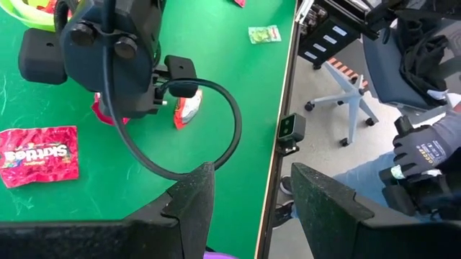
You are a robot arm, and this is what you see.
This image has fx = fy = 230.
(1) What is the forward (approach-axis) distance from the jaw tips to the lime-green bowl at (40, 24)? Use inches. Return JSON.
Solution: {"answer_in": 6.8}
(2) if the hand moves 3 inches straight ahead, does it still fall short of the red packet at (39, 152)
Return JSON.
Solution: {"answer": true}
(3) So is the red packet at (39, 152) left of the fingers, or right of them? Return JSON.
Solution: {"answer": "left"}
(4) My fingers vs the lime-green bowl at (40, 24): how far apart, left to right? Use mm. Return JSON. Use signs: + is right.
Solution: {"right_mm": -215}
